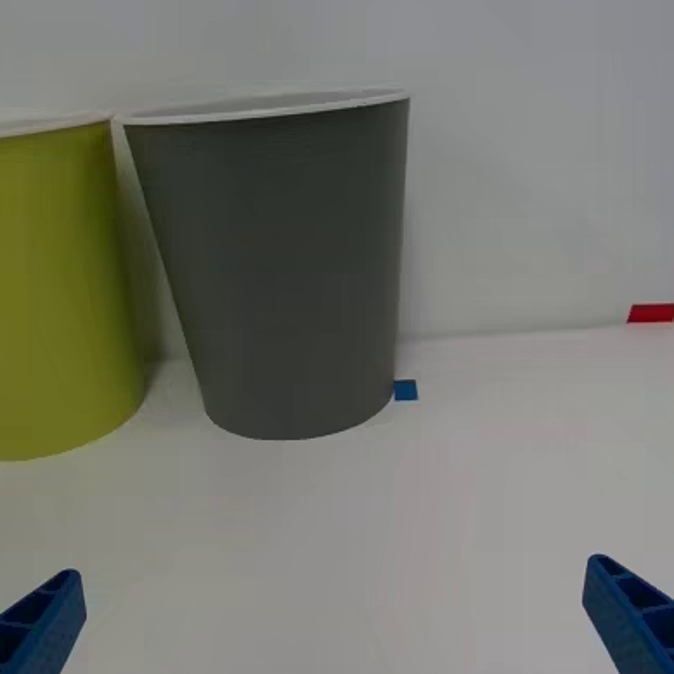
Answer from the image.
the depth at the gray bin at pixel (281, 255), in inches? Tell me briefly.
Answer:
The gray bin at pixel (281, 255) sits 17.8in from the camera.
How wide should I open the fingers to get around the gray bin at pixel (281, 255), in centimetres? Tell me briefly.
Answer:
Measured across, the gray bin at pixel (281, 255) comes to 16.7cm.
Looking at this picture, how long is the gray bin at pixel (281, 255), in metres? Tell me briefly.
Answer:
Lengthwise, the gray bin at pixel (281, 255) comes in at around 0.287m.
